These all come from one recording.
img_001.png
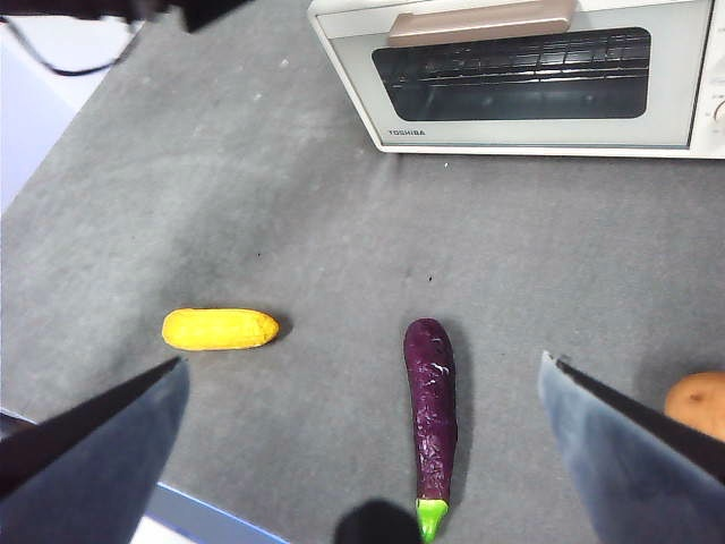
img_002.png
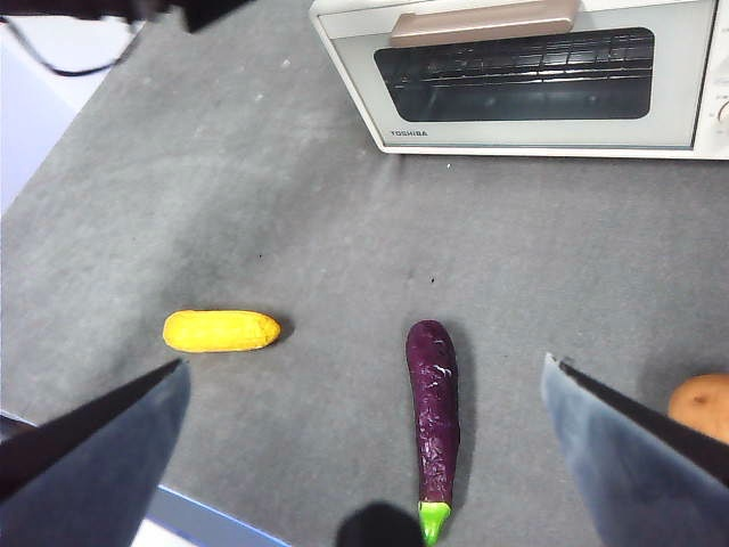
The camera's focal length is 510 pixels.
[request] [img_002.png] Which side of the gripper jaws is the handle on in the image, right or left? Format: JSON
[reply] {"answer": "right"}
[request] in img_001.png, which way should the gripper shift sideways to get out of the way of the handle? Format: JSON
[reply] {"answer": "left"}
